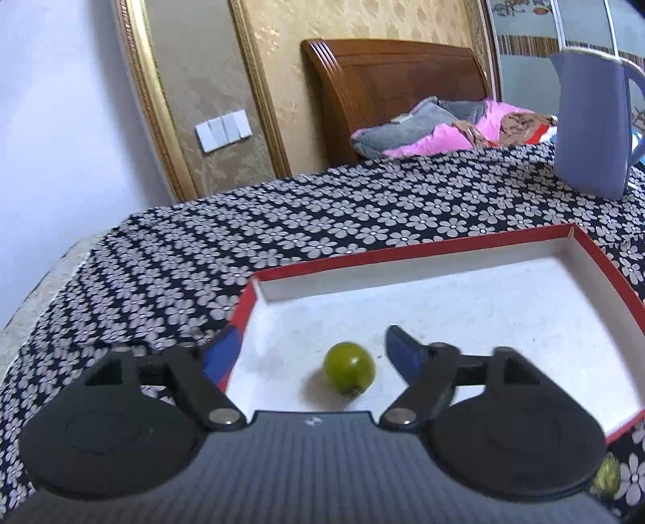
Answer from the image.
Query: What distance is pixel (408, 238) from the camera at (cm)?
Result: 31.2 cm
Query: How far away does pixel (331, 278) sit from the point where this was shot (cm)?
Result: 25.3 cm
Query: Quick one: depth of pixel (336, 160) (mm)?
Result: 1147 mm
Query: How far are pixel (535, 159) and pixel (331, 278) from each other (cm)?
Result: 49.3 cm
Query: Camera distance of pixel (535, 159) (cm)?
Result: 43.6 cm
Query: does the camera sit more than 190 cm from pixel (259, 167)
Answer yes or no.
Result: No
